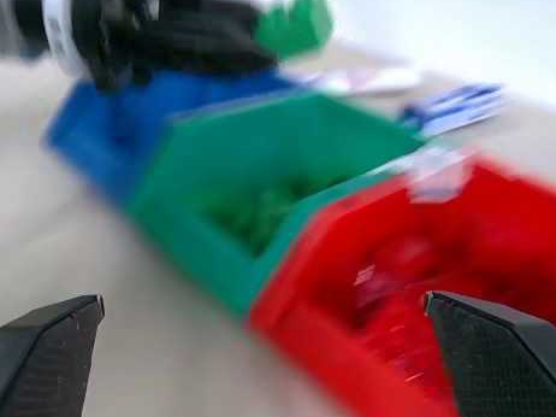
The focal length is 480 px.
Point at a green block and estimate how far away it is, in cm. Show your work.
Position in the image: (296, 29)
Opposite edges: (255, 36), (330, 13)
Size in the image = sqrt((330 - 255)^2 + (36 - 13)^2) = 78 px
Physical size: about 3.8 cm
Depth = focal length * physical size / size in the image = 480 * 3.8 / 78 = 23.4 cm
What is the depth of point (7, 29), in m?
0.249
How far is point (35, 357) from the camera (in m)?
0.070
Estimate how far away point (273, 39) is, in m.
0.238
